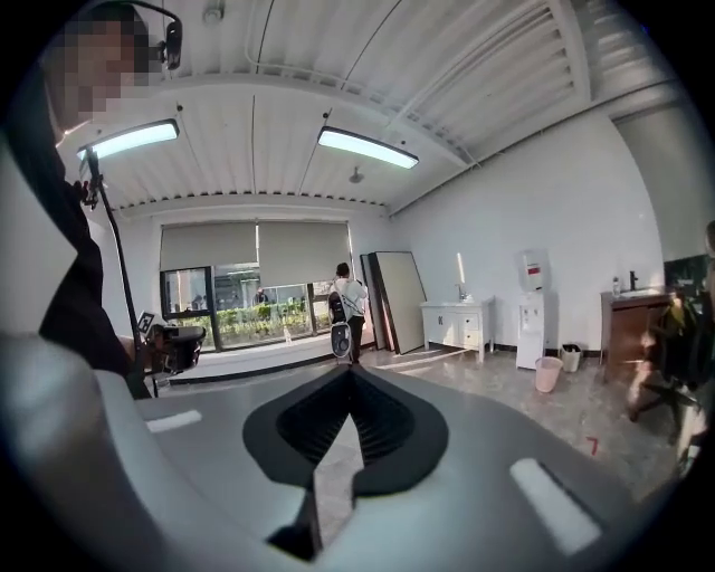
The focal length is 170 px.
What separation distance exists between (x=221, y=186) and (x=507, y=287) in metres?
4.568

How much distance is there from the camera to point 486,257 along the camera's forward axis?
85.39 inches

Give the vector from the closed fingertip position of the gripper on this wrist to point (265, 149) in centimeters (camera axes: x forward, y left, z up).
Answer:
(153.3, 108.9, 170.3)

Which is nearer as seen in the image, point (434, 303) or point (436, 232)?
point (434, 303)

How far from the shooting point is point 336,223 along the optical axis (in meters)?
3.532

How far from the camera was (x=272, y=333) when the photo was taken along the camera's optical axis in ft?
9.340

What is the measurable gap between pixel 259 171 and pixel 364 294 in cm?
248.9

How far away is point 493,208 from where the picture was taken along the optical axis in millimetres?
1955

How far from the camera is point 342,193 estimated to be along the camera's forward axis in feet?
10.057

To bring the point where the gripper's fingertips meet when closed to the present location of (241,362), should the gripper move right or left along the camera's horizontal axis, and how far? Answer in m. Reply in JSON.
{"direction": "left", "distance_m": 1.791}

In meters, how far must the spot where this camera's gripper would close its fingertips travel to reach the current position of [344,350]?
2.348

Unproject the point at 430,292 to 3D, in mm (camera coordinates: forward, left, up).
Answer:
(3197, -1540, -209)

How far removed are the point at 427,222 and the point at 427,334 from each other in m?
2.135

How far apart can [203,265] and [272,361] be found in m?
2.021

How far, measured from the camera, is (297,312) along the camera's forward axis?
3083 millimetres

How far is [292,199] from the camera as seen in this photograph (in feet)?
9.294

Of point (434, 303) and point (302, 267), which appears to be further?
point (302, 267)

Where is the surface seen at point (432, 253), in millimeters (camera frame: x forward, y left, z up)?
(3073, -1537, 556)

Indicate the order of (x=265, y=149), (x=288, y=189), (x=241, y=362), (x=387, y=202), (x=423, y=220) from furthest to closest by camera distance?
(x=387, y=202), (x=423, y=220), (x=288, y=189), (x=241, y=362), (x=265, y=149)

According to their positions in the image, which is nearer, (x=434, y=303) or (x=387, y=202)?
(x=434, y=303)

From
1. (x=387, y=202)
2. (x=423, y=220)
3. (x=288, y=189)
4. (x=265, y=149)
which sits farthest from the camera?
(x=387, y=202)

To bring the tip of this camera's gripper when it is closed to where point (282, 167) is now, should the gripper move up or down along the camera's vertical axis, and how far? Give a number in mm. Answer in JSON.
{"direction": "up", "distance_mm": 1706}

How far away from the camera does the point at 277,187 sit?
2.503m

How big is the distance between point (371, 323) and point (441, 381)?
173.2cm

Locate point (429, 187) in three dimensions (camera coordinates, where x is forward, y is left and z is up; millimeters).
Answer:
(2717, -1396, 1740)

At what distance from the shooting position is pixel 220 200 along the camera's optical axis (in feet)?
7.423

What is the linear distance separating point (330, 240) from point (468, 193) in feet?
8.853
